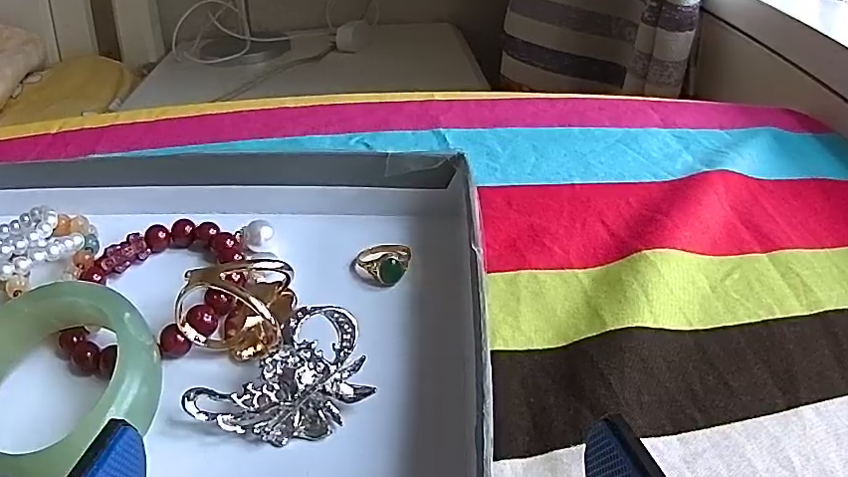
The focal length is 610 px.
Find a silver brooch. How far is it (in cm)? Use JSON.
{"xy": [300, 390], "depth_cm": 18.7}
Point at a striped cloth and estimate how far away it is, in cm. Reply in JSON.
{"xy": [714, 274], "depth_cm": 23.9}
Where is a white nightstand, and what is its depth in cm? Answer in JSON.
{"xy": [404, 58], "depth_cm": 89.6}
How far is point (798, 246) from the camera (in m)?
0.25
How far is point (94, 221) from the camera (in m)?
0.29
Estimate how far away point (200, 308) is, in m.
0.22
